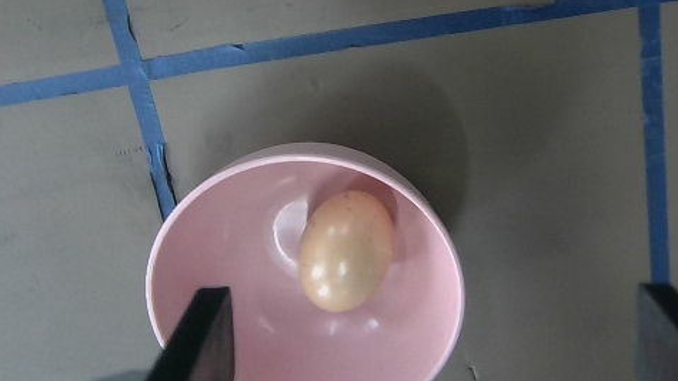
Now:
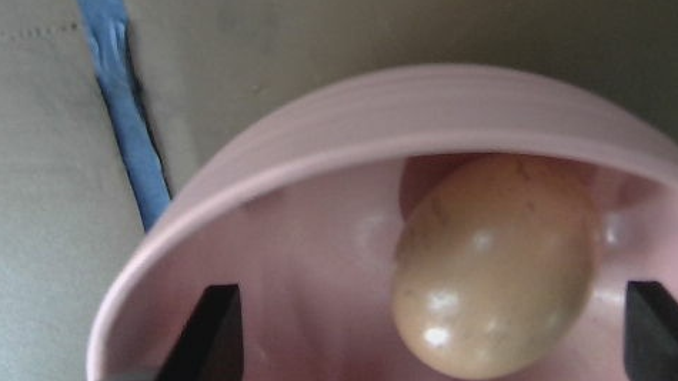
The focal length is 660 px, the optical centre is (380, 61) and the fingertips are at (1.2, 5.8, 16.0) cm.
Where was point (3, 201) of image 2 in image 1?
[102, 245]
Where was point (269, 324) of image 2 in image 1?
[245, 309]
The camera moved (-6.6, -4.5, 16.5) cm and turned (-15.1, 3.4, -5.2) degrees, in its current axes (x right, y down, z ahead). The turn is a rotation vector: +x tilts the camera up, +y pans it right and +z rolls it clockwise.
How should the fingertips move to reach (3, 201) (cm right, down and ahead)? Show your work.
Match in image 1: (102, 245)
Lens distortion: small
Corrected for the turn = (102, 245) rotated by (15.1, -3.4, 5.2) degrees = (57, 42)
Parallax in y = 42 - 201 = -159 px
Pixels from centre = 42 - 61 = -19 px
Depth = (focal length * move down - pixels from centre * move ahead) / parallax = (660 * (-4.5) - (-19) * 16.5) / (-159) = (-2970 - (-313.5)) / (-159) = -2656.5 / (-159) = 16.7 cm
Right of the camera = (x - centre x) * depth / focal length = (3 - 380) * 16.7 / 660 = -9.5 cm
Down from the camera = (y - centre y) * depth / focal length = (201 - 61) * 16.7 / 660 = 3.5 cm
From the fingertips = (right, down, depth) - fingertips = (-9.5, 3.5, 16.7) - (1.2, 5.8, 16.0) = (-10.7, -2.3, 0.7) cm
If I closed now, would that point be between the fingertips? no
